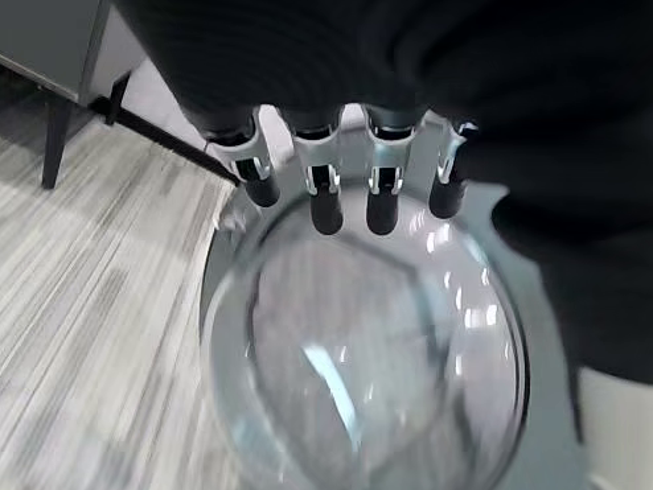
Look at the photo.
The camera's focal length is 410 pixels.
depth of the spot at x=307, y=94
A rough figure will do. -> 8 cm
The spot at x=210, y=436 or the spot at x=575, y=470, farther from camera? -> the spot at x=210, y=436
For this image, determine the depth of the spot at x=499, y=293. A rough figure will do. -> 28 cm
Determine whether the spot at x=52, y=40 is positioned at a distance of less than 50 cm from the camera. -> no
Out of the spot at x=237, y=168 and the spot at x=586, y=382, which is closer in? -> the spot at x=586, y=382
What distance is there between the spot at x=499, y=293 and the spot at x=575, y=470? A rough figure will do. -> 13 cm
